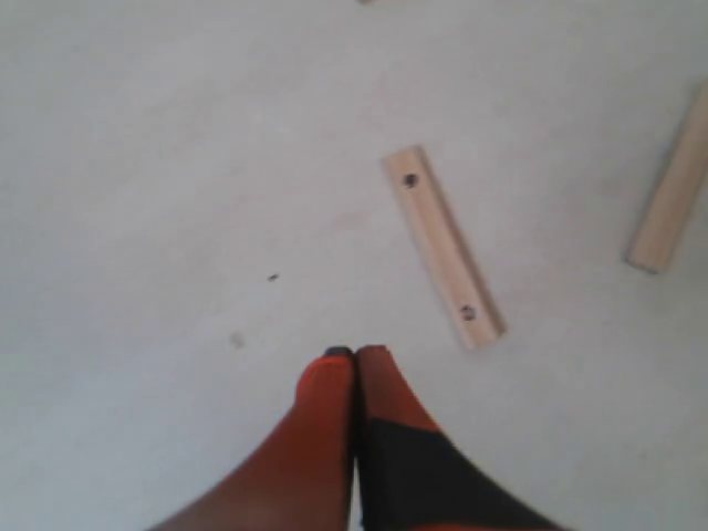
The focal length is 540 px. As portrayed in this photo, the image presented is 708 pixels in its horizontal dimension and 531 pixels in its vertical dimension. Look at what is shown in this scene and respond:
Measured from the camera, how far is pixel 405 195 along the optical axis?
288 millimetres

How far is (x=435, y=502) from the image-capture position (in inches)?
2.53

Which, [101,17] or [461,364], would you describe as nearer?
[461,364]

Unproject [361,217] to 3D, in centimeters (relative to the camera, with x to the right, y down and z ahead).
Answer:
(0.5, -1.3, 28.8)

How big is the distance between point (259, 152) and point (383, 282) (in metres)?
0.097

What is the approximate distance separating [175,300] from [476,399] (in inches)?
6.30

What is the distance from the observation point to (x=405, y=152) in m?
0.291

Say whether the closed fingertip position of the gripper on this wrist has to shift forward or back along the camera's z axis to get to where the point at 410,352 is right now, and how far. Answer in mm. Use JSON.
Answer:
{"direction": "forward", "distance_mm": 156}

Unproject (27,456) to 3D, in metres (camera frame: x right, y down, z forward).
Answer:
(-0.158, 0.105, 0.268)

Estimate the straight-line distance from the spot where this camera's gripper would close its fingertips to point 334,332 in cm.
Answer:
15.9

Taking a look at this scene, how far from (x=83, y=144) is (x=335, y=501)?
0.932 ft

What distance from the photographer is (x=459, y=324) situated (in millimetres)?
277

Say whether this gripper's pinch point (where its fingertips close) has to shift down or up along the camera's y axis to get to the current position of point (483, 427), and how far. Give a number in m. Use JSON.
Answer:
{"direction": "down", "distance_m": 0.060}

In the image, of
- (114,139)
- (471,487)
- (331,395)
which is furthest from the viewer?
(114,139)

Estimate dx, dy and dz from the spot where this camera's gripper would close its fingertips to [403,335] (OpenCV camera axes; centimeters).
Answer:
(2.4, 1.6, 15.7)

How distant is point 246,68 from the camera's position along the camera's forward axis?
304 mm

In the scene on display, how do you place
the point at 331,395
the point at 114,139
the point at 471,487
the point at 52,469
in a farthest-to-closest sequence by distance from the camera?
1. the point at 114,139
2. the point at 52,469
3. the point at 331,395
4. the point at 471,487

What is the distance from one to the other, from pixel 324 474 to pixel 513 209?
239mm

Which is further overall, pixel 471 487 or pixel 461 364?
pixel 461 364

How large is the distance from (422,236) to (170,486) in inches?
6.86

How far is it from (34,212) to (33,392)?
92mm

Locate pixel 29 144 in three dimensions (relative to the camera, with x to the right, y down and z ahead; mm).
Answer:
(-173, -52, 296)

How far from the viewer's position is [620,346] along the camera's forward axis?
275mm

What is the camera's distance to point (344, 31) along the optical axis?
30.7cm

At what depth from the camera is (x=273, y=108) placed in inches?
11.77

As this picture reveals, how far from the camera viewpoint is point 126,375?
274 millimetres

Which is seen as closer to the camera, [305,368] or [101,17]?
[305,368]
